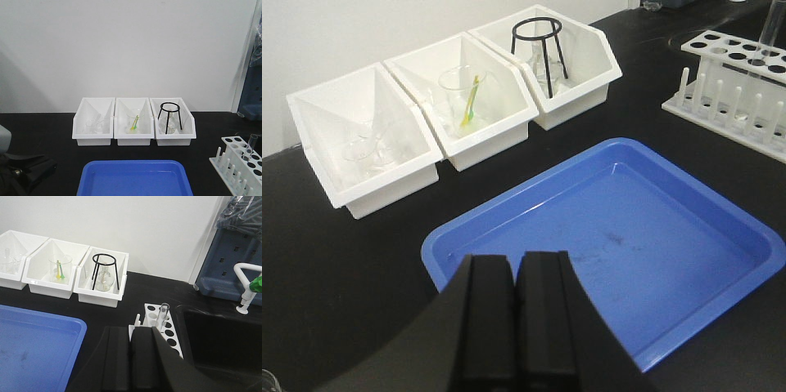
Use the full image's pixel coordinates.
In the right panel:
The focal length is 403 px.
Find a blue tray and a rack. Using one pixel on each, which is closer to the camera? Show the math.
Blue tray: pixel (630, 237), depth ≈ 48.3 cm
Rack: pixel (737, 81), depth ≈ 57.0 cm
Compare the depths: 48.3 < 57.0
Answer: blue tray
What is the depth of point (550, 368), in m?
0.072
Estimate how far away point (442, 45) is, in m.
0.710
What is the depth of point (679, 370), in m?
0.371
